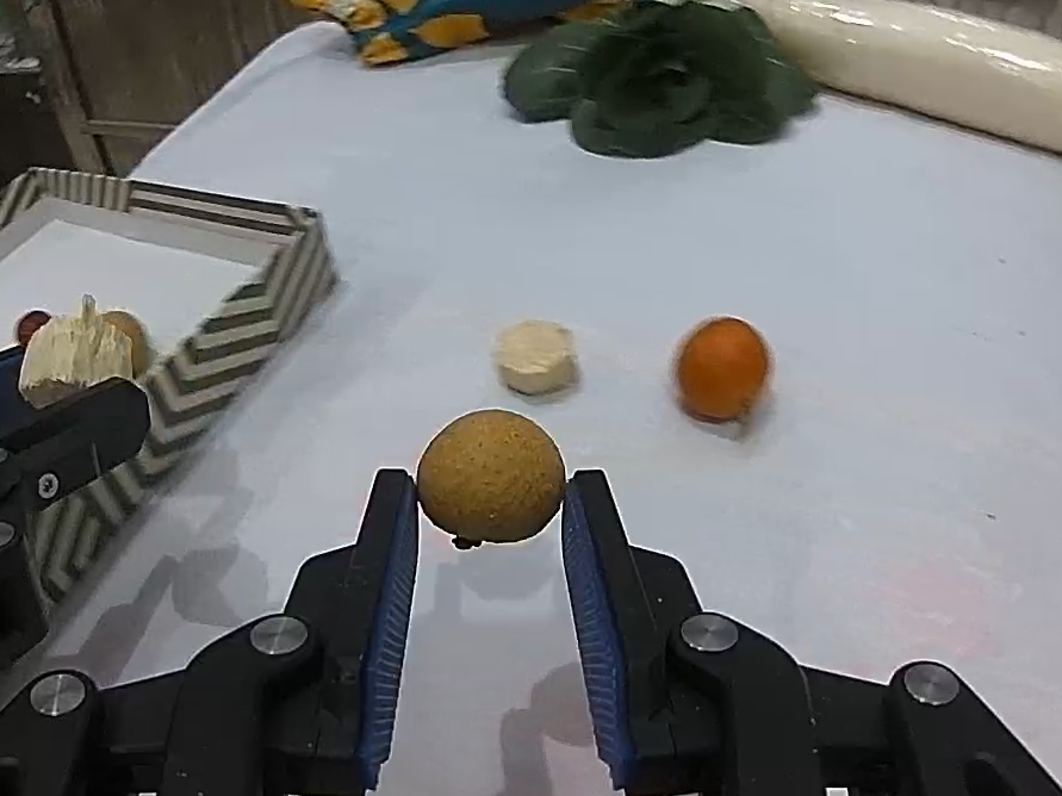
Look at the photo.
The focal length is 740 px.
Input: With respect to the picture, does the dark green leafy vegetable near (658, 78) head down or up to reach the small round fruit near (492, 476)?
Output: Down
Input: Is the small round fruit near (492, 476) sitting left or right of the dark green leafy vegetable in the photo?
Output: Left
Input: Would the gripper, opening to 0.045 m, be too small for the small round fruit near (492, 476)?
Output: No
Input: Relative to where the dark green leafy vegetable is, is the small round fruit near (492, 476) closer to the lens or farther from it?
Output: Closer
